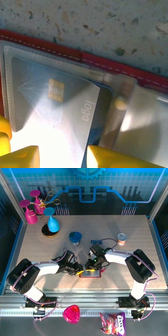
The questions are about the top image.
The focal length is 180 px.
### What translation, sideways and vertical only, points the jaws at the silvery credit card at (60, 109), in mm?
left 2 mm; up 21 mm

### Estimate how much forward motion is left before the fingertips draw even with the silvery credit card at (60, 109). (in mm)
10 mm

